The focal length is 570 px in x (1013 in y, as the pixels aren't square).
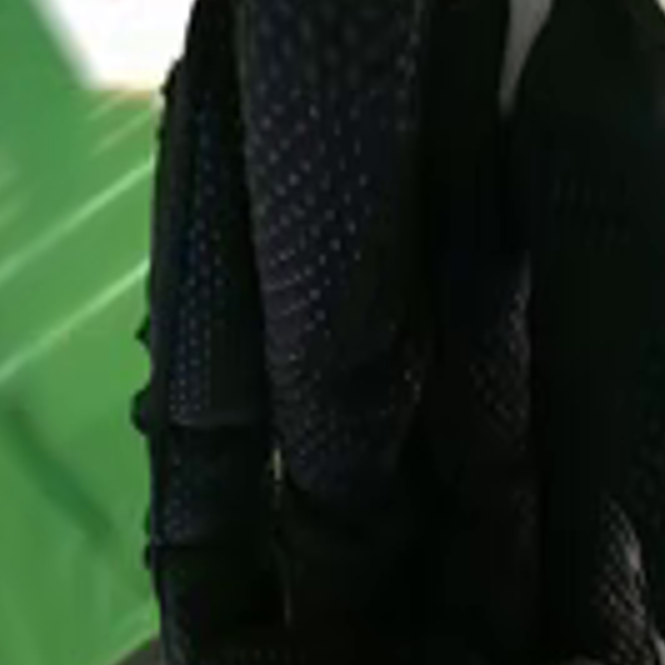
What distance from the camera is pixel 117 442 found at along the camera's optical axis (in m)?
1.309

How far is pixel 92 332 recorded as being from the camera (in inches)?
48.66

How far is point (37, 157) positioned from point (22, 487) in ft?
1.356

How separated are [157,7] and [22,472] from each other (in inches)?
30.22

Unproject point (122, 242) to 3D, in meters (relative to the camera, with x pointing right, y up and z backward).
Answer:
(-0.423, 0.104, -1.203)

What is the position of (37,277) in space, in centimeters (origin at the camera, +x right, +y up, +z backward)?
(-57.7, 6.1, -118.1)

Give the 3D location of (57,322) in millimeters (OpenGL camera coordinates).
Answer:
(-554, 12, -1213)

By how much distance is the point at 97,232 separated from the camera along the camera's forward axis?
1186 mm

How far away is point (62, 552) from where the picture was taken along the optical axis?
52.35 inches

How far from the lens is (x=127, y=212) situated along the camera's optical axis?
1190 mm

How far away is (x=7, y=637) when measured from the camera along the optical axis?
4.416 feet

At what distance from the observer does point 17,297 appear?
1.182 meters

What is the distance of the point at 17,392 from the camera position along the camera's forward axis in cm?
122.5

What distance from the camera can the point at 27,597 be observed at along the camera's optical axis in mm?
1334
